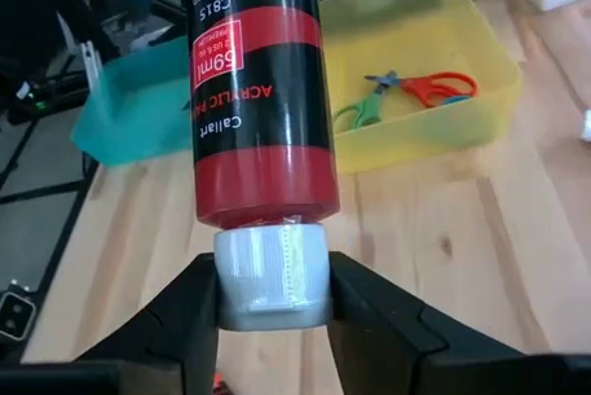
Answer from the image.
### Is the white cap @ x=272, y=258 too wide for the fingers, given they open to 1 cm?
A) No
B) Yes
B) Yes

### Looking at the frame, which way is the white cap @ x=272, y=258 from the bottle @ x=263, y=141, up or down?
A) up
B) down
B) down

